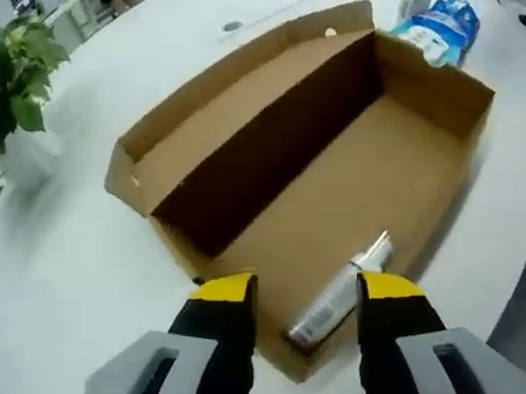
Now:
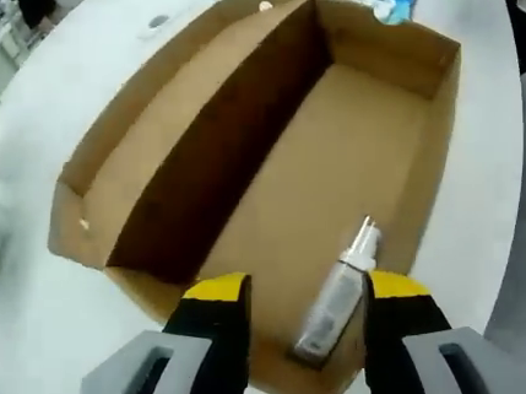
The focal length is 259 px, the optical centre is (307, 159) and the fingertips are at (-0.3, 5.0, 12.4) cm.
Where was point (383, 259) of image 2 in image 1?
[390, 268]
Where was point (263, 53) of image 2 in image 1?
[321, 75]
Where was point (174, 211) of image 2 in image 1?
[218, 191]
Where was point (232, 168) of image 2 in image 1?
[274, 169]
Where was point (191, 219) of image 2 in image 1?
[231, 202]
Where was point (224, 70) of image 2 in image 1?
[285, 84]
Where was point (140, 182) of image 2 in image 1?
[189, 165]
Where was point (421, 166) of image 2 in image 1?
[441, 196]
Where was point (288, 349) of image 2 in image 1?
[285, 331]
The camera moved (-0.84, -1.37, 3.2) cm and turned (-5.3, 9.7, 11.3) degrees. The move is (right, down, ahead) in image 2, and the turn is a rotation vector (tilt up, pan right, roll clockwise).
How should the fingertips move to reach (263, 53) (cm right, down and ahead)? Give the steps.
Same point in image 1: (321, 75)
Lens distortion: small
With the camera's turn undone = (321, 75) rotated by (5.3, -9.7, -11.3) degrees = (257, 50)
Disparity in x = 257 − 263 = -6 px, too small to triangulate
Estimated depth ≈ 19.5 cm
Right of the camera ≈ -3.6 cm
Down from the camera ≈ -8.6 cm
From the fingertips = (right, down, depth) − fingertips = (-3.6, -8.6, 19.5) − (-0.3, 5.0, 12.4) = (-3.3, -13.6, 7.1) cm
If I closed now, would that point be between the fingertips? no
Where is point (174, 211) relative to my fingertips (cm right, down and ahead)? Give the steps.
Same point in image 1: (218, 191)
Lens distortion: too large to triangulate
Estimated depth ≈ 16.5 cm
Right of the camera ≈ -9.5 cm
Down from the camera ≈ 3.7 cm
From the fingertips = (right, down, depth) − fingertips = (-9.5, 3.7, 16.5) − (-0.3, 5.0, 12.4) = (-9.2, -1.3, 4.1) cm
If I closed now, would that point be between the fingertips? no
